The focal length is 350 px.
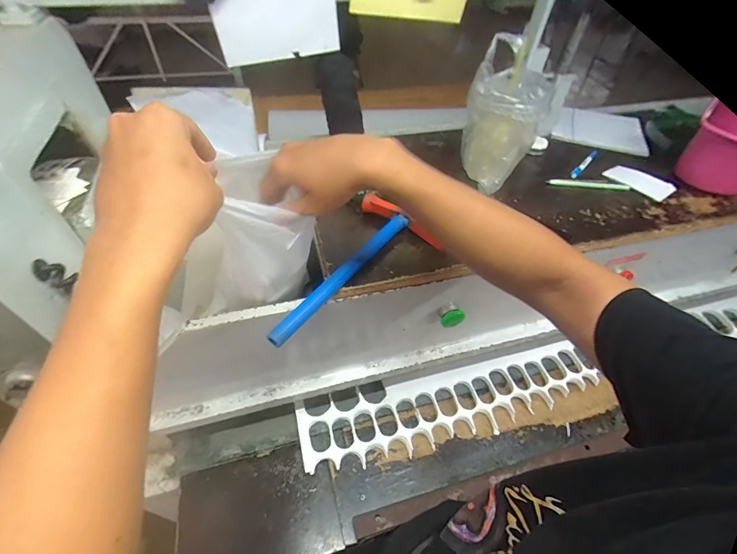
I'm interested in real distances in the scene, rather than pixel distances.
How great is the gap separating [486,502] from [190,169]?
453mm

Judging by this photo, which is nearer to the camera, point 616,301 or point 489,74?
point 616,301

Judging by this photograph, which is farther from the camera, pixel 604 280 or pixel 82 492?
pixel 604 280

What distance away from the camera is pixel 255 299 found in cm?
45.3

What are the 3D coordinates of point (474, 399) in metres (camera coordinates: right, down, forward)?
(0.206, 0.238, 0.685)

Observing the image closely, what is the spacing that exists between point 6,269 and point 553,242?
1.722 feet

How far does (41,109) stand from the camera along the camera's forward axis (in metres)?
0.42

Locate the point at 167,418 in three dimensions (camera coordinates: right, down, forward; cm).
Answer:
(-31.2, 21.9, 54.4)

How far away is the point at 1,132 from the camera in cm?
35.5

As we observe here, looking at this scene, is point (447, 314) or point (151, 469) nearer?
point (447, 314)

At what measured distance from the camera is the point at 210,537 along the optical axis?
557mm

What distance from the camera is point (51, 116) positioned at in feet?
1.46

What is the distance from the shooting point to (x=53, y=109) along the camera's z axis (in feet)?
1.48

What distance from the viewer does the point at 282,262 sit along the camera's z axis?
39.8 centimetres

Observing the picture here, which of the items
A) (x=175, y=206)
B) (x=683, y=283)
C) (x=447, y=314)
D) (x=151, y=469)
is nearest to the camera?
(x=175, y=206)

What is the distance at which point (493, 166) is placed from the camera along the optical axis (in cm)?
57.9

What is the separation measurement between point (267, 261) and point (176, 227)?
16.8 centimetres

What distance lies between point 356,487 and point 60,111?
0.70 meters

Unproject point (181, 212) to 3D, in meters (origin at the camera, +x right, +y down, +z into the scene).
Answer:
(-0.118, -0.040, 0.220)

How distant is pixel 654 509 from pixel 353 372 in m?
0.43

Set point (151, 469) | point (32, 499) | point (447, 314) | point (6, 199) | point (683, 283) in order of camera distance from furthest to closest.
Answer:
1. point (683, 283)
2. point (151, 469)
3. point (447, 314)
4. point (6, 199)
5. point (32, 499)

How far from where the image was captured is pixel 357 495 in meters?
0.57

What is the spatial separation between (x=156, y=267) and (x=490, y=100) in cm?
51.5
